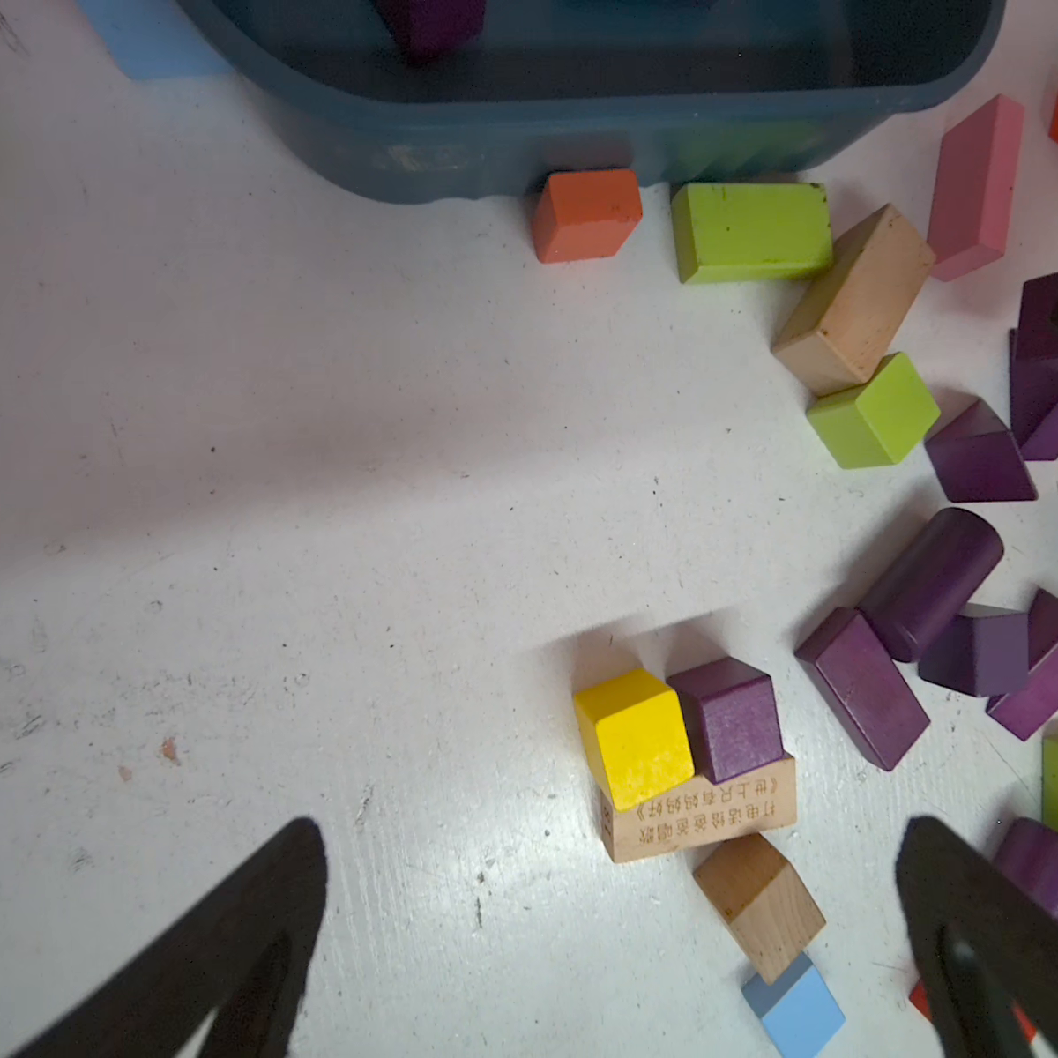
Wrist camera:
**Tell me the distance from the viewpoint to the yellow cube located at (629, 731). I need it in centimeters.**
18.8

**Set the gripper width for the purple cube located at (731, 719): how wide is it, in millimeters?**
32

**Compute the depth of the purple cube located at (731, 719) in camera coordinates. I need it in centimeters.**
20.0

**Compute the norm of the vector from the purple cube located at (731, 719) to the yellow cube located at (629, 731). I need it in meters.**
0.037

